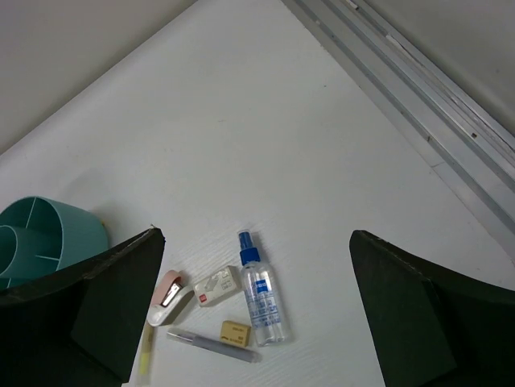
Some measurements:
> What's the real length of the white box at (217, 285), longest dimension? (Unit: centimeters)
5.7 cm
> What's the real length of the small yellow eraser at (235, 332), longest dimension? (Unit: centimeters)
3.4 cm
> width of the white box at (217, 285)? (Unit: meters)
0.033 m
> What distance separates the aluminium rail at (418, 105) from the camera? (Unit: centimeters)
39.8 cm
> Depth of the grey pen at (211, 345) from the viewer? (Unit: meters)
0.371 m
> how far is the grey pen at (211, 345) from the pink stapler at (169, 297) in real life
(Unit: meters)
0.077 m
